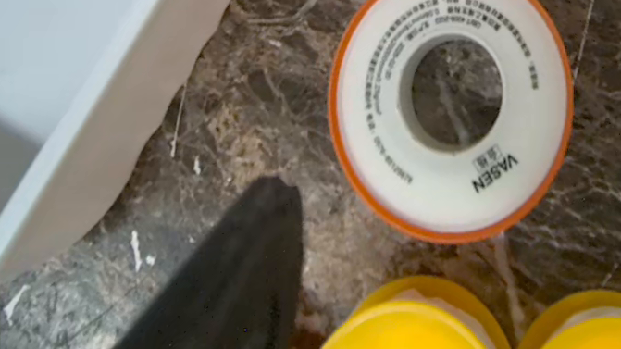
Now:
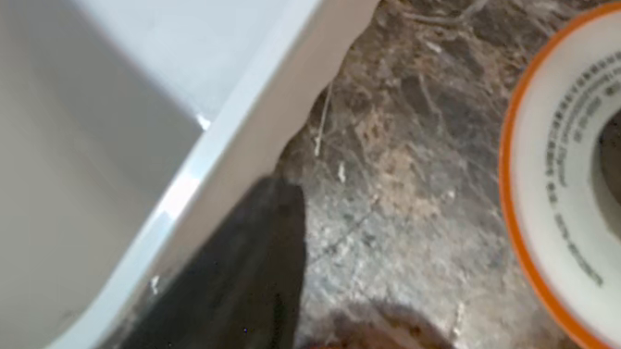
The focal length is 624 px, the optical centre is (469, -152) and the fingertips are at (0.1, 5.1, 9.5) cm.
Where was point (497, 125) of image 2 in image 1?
[328, 89]
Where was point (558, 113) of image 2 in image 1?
[373, 60]
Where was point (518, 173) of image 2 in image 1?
[344, 112]
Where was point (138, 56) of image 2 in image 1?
out of view
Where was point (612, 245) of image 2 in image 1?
[418, 150]
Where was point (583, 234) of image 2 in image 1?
[396, 148]
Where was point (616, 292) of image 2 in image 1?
[424, 185]
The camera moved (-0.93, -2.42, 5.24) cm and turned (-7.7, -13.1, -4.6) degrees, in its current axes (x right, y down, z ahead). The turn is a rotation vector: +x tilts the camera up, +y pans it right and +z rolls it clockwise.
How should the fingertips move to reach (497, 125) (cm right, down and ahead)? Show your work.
Match in image 1: (328, 89)
Lens distortion: small
Without the rotation = (328, 89) rotated by (7.7, 13.1, 4.6) degrees = (461, -14)
Shift in y = -14 - 125 = -139 px
Pixels from centre = -14 - (-152) = 138 px
Depth = (focal length · move down - pixels from centre · move ahead) / shift = (624 · (-2.42) - 138 · 5.24) / (-139) = (-1510.08 - 723.12) / (-139) = -2233.2 / (-139) = 16.1 cm
Right of the camera ≈ 0.7 cm
Down from the camera ≈ 6.6 cm
From the fingertips = (right, down, depth) - fingertips = (0.7, 6.6, 16.1) - (0.1, 5.1, 9.5) = (0.6, 1.5, 6.6) cm
Is that point where the fingertips would close? no
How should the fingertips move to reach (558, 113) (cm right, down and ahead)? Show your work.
Match in image 1: (373, 60)
Lens distortion: small
Without the rotation = (373, 60) rotated by (7.7, 13.1, 4.6) degrees = (505, -34)
Shift in y = -34 - 113 = -147 px
Pixels from centre = -34 - (-152) = 118 px
Depth = (focal length · move down - pixels from centre · move ahead) / shift = (624 · (-2.42) - 118 · 5.24) / (-147) = (-1510.08 - 618.32) / (-147) = -2128.4 / (-147) = 14.5 cm
Right of the camera ≈ 2.1 cm
Down from the camera ≈ 5.8 cm
From the fingertips = (right, down, depth) - fingertips = (2.1, 5.8, 14.5) - (0.1, 5.1, 9.5) = (2.0, 0.7, 5.0) cm
Is that point where the fingertips would close? no
